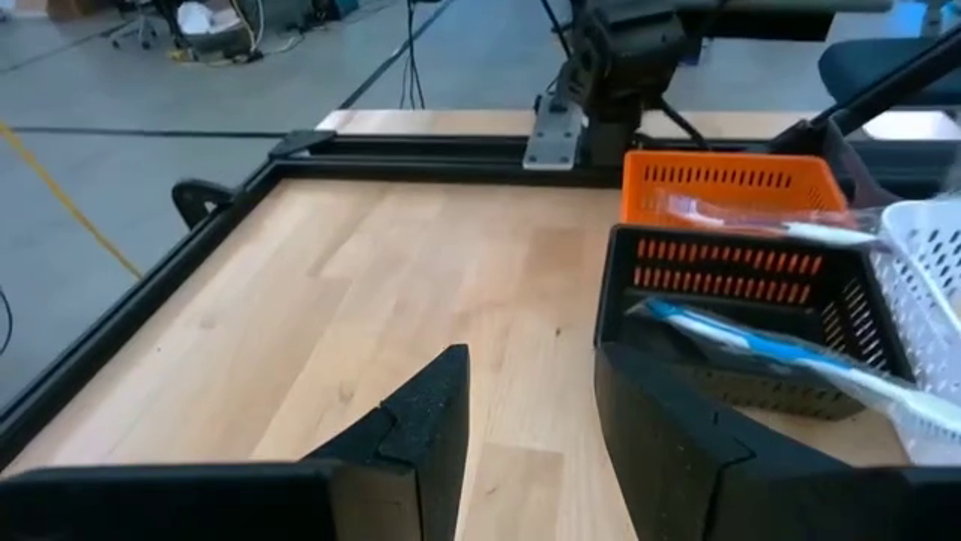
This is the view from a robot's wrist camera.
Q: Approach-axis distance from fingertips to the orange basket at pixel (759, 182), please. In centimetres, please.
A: Around 30.6 centimetres forward.
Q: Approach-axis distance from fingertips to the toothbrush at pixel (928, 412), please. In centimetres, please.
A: Around 8.3 centimetres forward.
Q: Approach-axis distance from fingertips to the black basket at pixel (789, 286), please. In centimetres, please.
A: Around 20.7 centimetres forward.
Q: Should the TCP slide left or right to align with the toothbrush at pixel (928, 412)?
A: I'm going with right.
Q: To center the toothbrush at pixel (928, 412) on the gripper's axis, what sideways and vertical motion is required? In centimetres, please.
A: The in-plane displacement from the gripper axis to the toothbrush at pixel (928, 412) amounts to 18.5 centimetres right and 7.4 centimetres down.
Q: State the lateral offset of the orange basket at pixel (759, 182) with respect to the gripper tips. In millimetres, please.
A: I'd say 216 millimetres right.
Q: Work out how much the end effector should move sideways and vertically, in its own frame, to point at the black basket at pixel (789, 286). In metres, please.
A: The gripper should go 0.194 metres right and 0.063 metres down.
